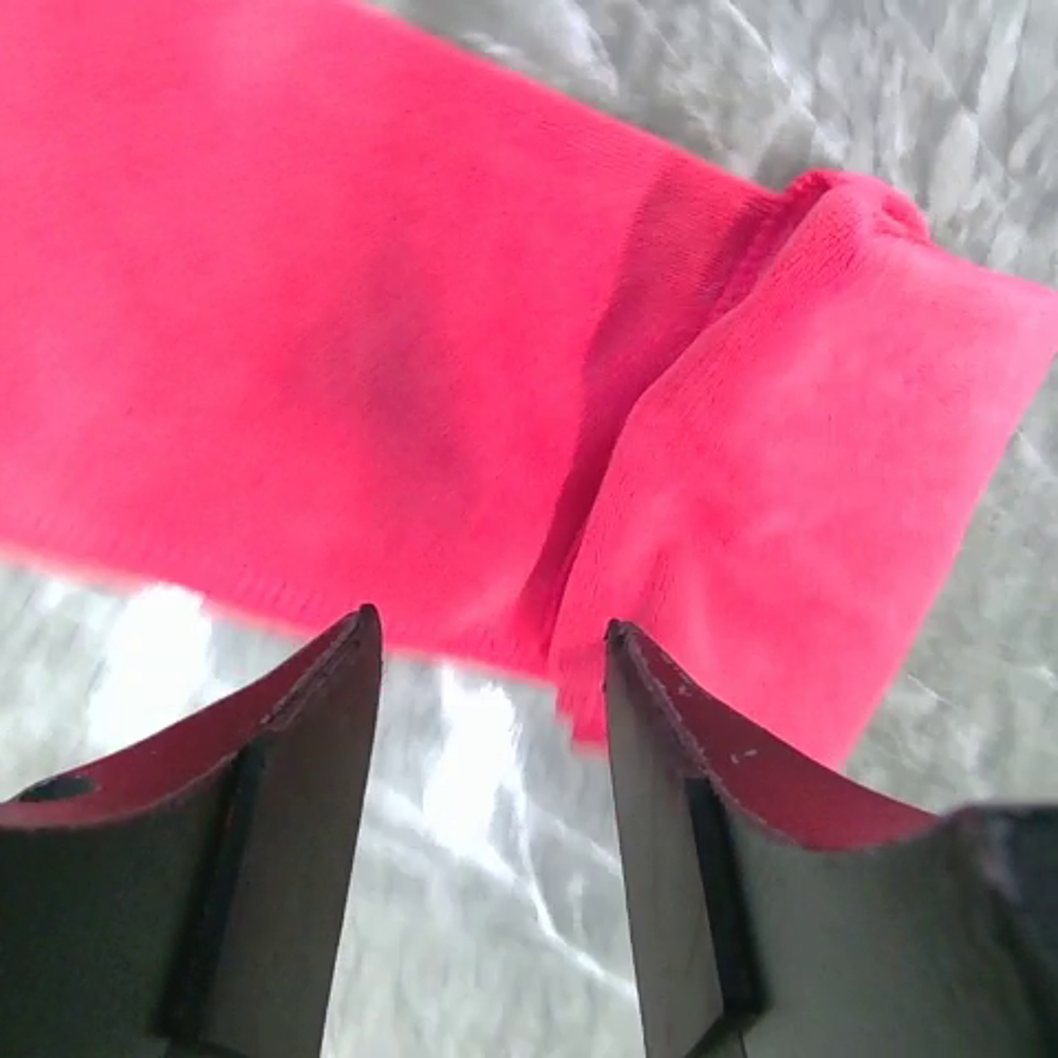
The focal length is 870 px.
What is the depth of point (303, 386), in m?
0.205
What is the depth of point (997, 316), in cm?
17.2
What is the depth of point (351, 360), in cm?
20.6
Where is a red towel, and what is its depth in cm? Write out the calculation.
Position in the image: (272, 307)
Opposite edges: (308, 627), (478, 62)
Apparent size = sqrt((478 - 308)^2 + (627 - 62)^2) = 590 px
Actual size: about 14.1 cm
Depth = focal length * actual size / apparent size = 870 * 14.1 / 590 = 20.8 cm
